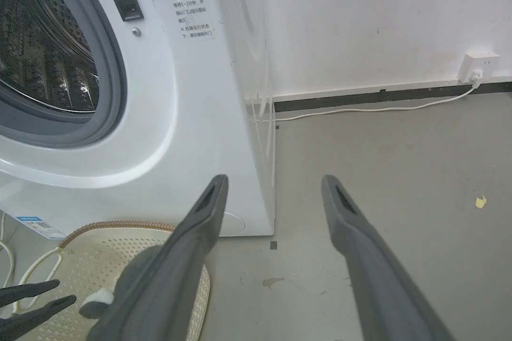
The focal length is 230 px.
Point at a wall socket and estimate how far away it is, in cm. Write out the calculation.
Pixel: (481, 60)
Endpoints: (460, 67), (495, 67)
Span in pixels = 495 - 460 = 35 px
Physical span ≈ 11.5 cm
Depth = focal length × physical span / span in pixels = 230 × 11.5 / 35 = 75.6 cm
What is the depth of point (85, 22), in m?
0.27
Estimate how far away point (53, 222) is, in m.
0.56
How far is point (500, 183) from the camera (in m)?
0.62
